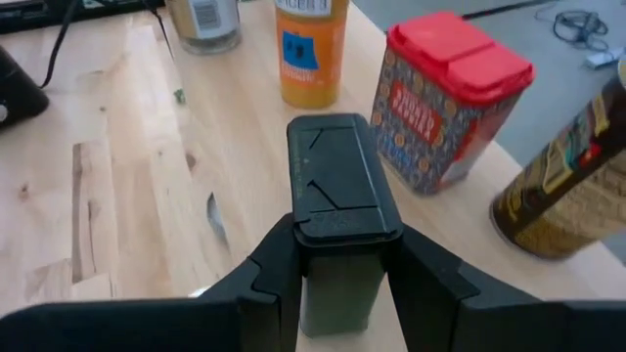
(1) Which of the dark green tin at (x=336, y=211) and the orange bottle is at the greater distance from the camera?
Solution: The orange bottle
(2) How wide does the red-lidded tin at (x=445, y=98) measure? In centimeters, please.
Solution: 7.2cm
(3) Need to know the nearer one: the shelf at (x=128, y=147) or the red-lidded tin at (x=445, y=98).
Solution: The red-lidded tin
